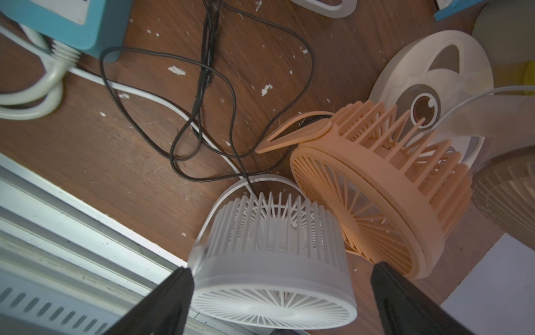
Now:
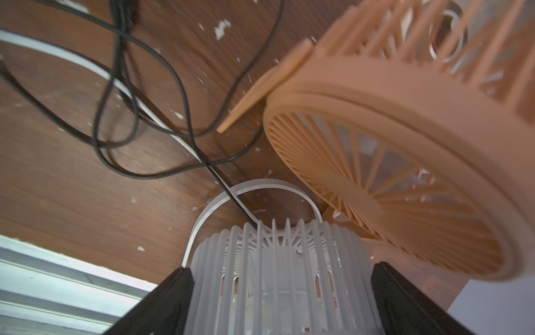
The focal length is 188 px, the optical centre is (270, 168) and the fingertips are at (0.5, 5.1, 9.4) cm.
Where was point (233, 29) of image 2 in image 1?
[274, 90]
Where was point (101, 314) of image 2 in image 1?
[145, 279]
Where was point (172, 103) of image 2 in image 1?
[225, 135]
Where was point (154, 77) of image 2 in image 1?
[215, 117]
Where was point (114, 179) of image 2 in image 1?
[177, 182]
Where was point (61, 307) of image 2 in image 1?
[120, 269]
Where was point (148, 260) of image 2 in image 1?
[187, 243]
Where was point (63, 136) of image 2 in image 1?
[152, 150]
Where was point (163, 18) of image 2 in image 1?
[230, 81]
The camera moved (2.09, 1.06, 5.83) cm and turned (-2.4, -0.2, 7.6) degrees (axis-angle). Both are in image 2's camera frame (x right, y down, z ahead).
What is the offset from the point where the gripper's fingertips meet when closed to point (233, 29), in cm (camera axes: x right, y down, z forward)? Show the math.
Match in image 1: (274, 90)
Lens distortion: small
Without the rotation = (274, 90) rotated by (2.4, 0.2, -7.6) degrees = (264, 81)
Disparity in y = 81 − 29 = 52 px
Pixels from centre = 81 − 168 = -87 px
Depth = (focal length × move down − pixels from centre × move ahead) / disparity = (188 × 1.06 − (-87) × 5.83) / 52 = (199.28 − (-507.21)) / 52 = 706.49 / 52 = 13.6 cm
Right of the camera ≈ -2.7 cm
Down from the camera ≈ -9.4 cm
Offset = (right, down, depth) − fingertips = (-2.7, -9.4, 13.6) − (0.5, 5.1, 9.4) = (-3.2, -14.5, 4.2) cm
Between the fingers? no
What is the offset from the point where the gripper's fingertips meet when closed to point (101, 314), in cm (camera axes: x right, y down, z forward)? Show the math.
Match in image 1: (145, 279)
Lens distortion: small
Without the rotation = (145, 279) rotated by (2.4, 0.2, -7.6) degrees = (164, 283)
Disparity in x = 164 − 101 = 63 px
Pixels from centre = 164 − 270 = -106 px
Depth = (focal length × move right − pixels from centre × move ahead) / disparity = (188 × 2.09 − (-106) × 5.83) / 63 = (392.92 − (-617.98)) / 63 = 1010.9 / 63 = 16.0 cm
Right of the camera ≈ -14.5 cm
Down from the camera ≈ 11.6 cm
Offset = (right, down, depth) − fingertips = (-14.5, 11.6, 16.0) − (0.5, 5.1, 9.4) = (-15.0, 6.5, 6.6) cm
Between the fingers? no
